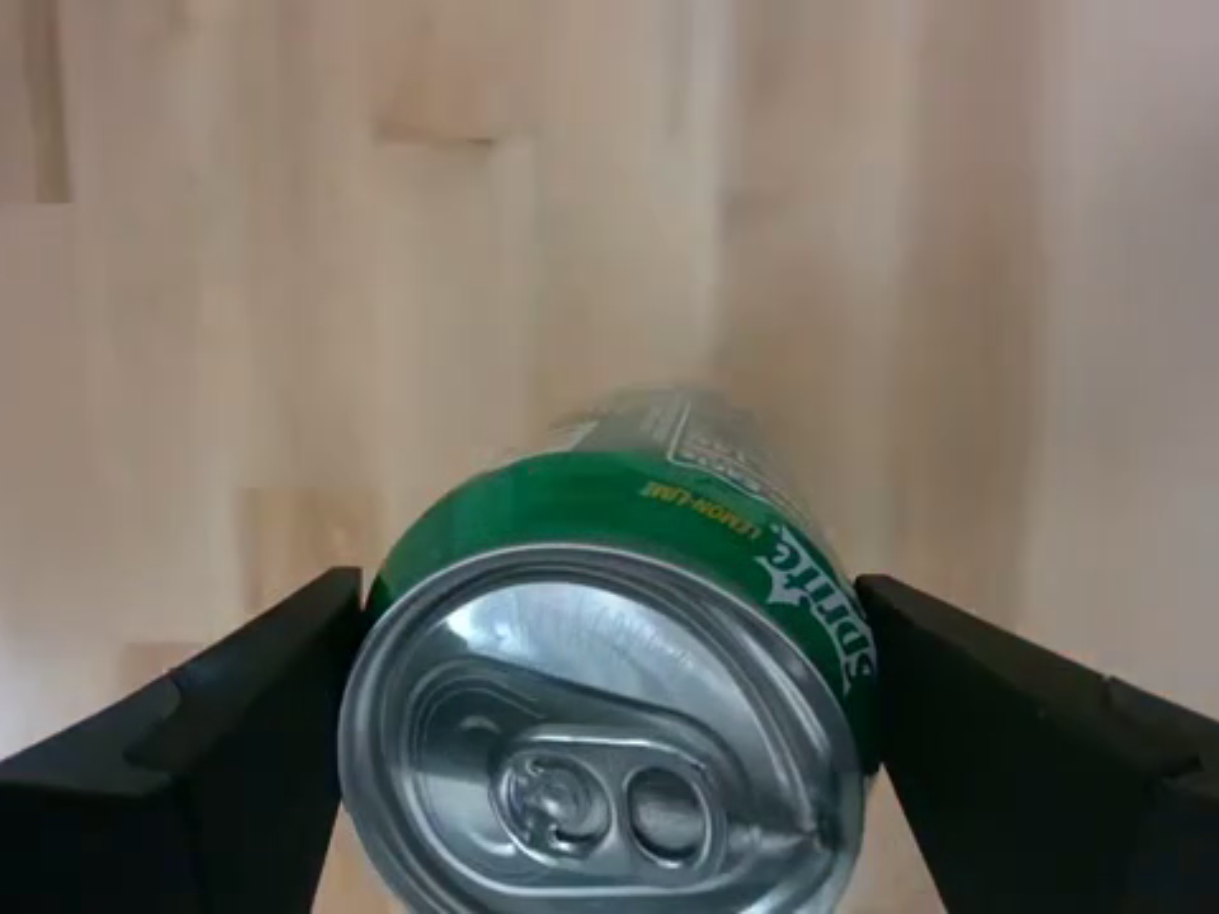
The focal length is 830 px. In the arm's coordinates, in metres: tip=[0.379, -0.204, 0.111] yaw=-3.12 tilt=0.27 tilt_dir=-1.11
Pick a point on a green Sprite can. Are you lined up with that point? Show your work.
Green Sprite can: at (610, 686)
Spot straight below the gripper: (611, 608)
Offset right in the picture ≈ 0.000 m
Offset up in the picture ≈ -0.001 m
Picture right, in the arm's axes = (cos(yaw), sin(yaw)) = (cos(-3.12), sin(-3.12)) = (-1.000, -0.022)
Picture up, in the arm's axes = (-sin(yaw), cos(yaw)) = (0.022, -1.000)
Move = offset right × picture right + offset up × picture up = 0.000 × (-1.000, -0.022) + (-0.001) × (0.022, -1.000) = (0.000, 0.001) m
Target = tip + move = (0.379, -0.204) + (0.000, 0.001) = (0.379, -0.203) m
Distance to move = √(0.000² + 0.001²) = 0.001 m
Lined up (within 0.02 m)? 0.001 < 0.02, so yes
